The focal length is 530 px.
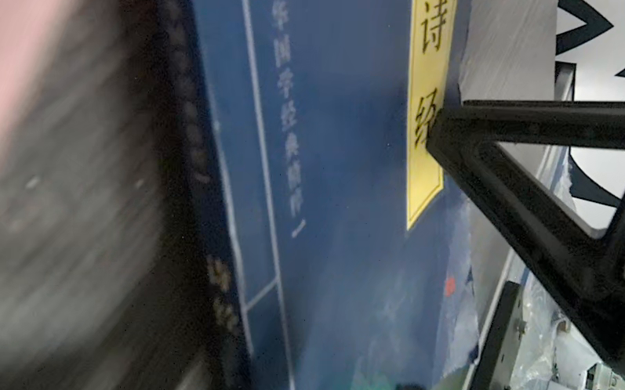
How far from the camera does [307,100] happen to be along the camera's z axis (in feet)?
0.323

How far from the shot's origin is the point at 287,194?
0.101 m

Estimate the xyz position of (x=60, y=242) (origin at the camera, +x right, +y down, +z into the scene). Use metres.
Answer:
(-0.035, 0.006, 0.075)

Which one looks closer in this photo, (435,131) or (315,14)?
(315,14)

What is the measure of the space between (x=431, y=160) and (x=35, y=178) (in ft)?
0.412

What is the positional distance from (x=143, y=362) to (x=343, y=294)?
5.2cm

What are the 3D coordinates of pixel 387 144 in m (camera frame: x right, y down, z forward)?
(0.020, -0.013, 0.138)

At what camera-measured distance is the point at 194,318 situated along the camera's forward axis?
0.105 metres

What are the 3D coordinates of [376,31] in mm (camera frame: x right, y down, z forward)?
(14, -35, 115)

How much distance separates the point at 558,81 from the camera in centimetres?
46.8

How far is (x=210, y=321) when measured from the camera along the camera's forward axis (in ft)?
0.359

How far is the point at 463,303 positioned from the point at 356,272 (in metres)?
0.118

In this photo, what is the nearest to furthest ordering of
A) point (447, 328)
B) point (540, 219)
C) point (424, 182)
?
point (540, 219) < point (424, 182) < point (447, 328)

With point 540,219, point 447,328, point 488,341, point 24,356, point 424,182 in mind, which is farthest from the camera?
point 488,341

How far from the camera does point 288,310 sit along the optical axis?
0.111 meters

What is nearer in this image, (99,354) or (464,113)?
(99,354)

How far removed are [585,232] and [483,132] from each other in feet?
0.121

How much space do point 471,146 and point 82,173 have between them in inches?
4.51

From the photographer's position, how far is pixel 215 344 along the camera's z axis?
0.113 metres

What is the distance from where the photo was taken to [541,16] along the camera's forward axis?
341 millimetres

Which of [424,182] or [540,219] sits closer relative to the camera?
[540,219]

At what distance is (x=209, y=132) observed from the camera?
81mm
